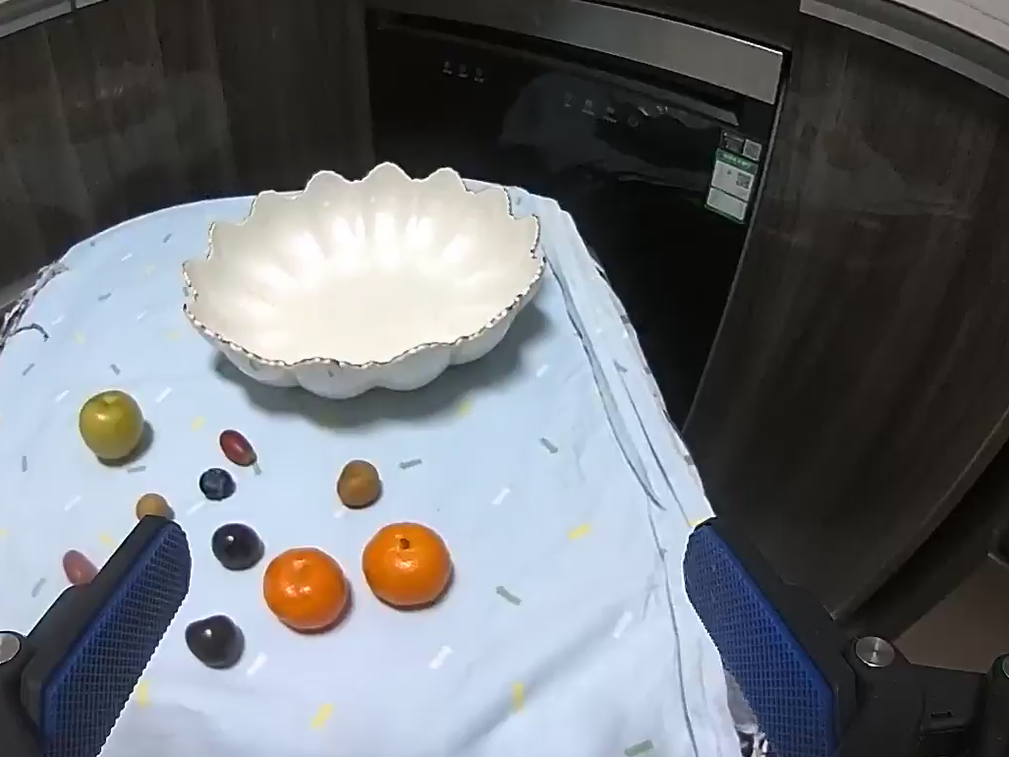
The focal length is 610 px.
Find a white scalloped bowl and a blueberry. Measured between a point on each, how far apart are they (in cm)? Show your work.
White scalloped bowl: pixel (343, 289), depth ≈ 52.5 cm
Blueberry: pixel (212, 640), depth ≈ 26.8 cm
Gap in the image plane ≈ 20.1 cm
Depth gap = 52.5 - 26.8 = 25.7 cm
Straight-line distance = √(gap in the image plane² + depth gap²) = √(20.1² + 25.7²) = 32.6 cm
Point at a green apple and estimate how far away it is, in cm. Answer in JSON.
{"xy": [109, 418], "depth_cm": 36.5}
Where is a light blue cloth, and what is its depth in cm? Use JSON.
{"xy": [529, 733], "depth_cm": 23.9}
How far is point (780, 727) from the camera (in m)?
0.065
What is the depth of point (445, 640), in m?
0.284
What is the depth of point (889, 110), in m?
0.354
